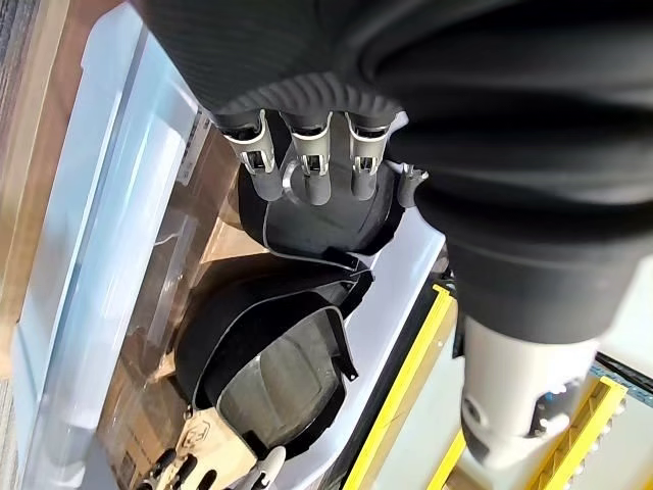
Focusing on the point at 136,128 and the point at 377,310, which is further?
the point at 377,310

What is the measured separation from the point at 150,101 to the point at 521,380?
0.655ft

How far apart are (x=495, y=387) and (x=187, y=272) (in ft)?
1.009

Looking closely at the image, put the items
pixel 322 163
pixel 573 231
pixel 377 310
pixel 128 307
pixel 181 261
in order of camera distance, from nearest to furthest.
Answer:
pixel 573 231
pixel 322 163
pixel 128 307
pixel 181 261
pixel 377 310

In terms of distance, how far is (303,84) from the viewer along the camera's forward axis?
0.076 metres

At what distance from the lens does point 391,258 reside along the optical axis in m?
0.544

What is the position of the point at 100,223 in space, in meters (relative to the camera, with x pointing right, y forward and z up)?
(-0.130, 0.179, 0.023)

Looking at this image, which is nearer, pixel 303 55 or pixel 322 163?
pixel 303 55

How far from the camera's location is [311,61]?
68 millimetres

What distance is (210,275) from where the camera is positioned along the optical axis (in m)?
0.326

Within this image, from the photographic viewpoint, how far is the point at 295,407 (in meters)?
0.468

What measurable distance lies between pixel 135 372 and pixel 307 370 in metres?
0.215

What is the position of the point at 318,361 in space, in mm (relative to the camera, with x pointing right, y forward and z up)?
(-22, 469, -145)

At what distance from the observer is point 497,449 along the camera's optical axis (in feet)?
0.243

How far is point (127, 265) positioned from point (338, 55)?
6.92 inches

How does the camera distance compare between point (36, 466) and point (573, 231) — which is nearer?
point (573, 231)

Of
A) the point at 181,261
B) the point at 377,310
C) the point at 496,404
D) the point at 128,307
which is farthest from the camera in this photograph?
the point at 377,310

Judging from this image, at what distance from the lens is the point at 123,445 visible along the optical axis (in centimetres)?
36.3

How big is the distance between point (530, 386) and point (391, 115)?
98mm

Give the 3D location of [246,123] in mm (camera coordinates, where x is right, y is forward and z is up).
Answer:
(-33, 120, 53)

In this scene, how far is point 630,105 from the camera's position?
4.2cm

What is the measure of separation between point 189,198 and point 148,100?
15.8 cm

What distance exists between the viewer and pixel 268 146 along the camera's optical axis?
14.3cm
